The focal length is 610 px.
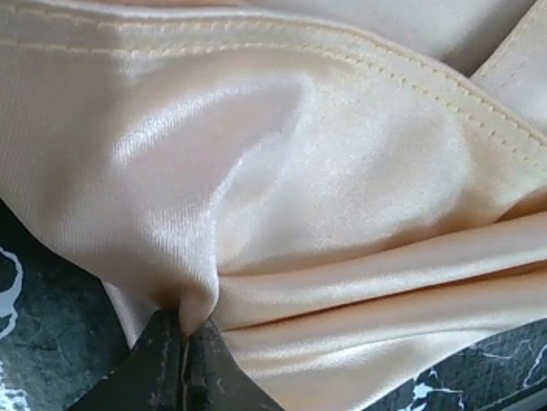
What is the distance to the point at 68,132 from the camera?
0.111 meters

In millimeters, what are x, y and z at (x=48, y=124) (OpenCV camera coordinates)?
(-42, -15, 110)

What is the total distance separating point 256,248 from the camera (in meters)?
0.142

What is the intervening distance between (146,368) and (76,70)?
0.055 metres

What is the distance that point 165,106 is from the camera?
0.381 ft

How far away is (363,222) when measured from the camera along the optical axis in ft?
0.496

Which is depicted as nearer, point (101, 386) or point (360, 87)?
point (101, 386)

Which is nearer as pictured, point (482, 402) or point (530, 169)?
point (530, 169)

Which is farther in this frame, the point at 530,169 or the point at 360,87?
the point at 530,169

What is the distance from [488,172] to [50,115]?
11.0 cm

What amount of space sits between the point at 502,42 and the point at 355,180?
0.155 feet

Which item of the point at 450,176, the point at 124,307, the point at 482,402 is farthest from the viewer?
the point at 482,402

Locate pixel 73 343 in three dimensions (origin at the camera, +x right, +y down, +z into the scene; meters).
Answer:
(-0.048, 0.033, 0.139)

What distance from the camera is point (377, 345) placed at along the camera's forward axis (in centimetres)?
16.4

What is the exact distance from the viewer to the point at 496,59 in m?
0.151

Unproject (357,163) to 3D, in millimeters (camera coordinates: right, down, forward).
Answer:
(19, -9, 145)

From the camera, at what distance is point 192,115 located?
120mm

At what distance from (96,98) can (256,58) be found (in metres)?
0.033

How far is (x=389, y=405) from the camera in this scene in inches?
8.45

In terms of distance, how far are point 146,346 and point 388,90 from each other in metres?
0.077

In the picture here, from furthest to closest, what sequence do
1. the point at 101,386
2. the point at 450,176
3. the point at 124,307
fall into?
the point at 450,176
the point at 124,307
the point at 101,386

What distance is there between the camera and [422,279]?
6.23 inches

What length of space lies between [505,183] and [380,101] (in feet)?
0.155
